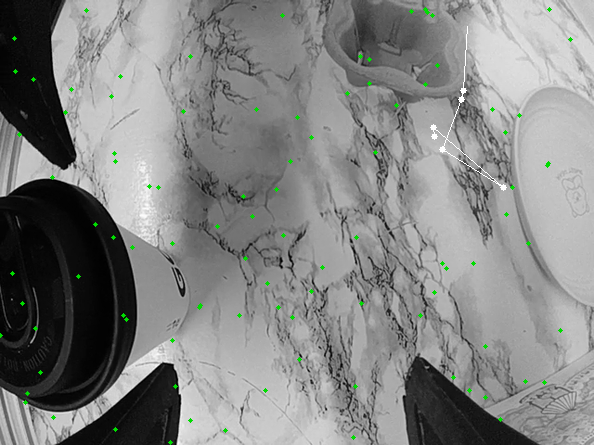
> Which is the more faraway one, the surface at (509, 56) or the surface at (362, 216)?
The surface at (509, 56).
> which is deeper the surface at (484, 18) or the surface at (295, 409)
The surface at (484, 18).
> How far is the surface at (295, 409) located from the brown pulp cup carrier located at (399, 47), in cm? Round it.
29 centimeters.
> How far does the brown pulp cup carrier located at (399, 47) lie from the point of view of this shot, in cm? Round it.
23 centimeters.
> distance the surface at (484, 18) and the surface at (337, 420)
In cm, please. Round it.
40 centimeters.
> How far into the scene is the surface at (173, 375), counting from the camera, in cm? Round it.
9 centimeters.
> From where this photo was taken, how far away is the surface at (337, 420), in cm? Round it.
18 centimeters.
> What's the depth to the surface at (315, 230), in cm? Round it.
21 centimeters.
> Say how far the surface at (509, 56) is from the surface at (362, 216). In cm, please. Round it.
24 centimeters.
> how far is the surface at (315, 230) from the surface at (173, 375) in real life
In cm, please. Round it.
14 centimeters.
